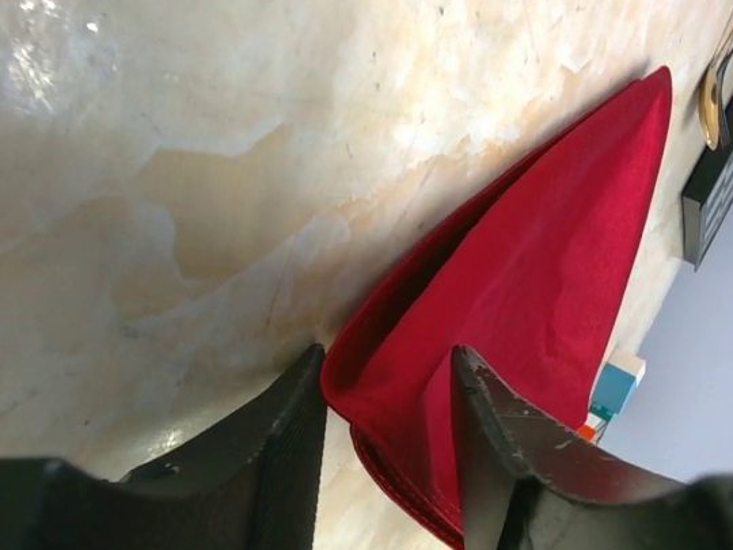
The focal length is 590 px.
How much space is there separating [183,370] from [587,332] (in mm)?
235

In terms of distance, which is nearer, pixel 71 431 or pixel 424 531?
pixel 71 431

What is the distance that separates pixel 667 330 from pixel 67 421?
85.8 cm

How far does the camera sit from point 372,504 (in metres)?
0.233

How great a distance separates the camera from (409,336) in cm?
16.0

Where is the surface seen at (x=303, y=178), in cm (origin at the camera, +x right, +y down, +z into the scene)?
(-1.3, -1.9, 12.0)

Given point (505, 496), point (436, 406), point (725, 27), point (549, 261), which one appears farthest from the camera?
point (725, 27)

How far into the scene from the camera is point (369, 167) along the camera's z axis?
135 millimetres

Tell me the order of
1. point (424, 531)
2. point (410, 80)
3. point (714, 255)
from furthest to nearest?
point (714, 255) > point (424, 531) > point (410, 80)

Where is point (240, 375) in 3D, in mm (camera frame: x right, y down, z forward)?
(-28, 22, 131)

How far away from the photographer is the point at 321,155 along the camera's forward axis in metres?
0.121

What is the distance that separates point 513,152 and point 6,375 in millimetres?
157

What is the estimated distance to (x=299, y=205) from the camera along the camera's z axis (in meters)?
0.122

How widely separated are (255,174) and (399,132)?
4.3 cm

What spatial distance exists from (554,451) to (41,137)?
0.265 feet

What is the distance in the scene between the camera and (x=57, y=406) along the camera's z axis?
0.319 ft

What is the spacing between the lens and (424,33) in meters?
0.130

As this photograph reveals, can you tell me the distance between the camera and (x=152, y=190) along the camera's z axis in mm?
94

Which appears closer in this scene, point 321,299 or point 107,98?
point 107,98

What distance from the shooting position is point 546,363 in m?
0.275

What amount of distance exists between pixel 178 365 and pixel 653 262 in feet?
1.770

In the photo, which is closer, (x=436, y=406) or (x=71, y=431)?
(x=71, y=431)

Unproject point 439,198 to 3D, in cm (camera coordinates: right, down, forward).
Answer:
(2.1, -2.2, 16.8)
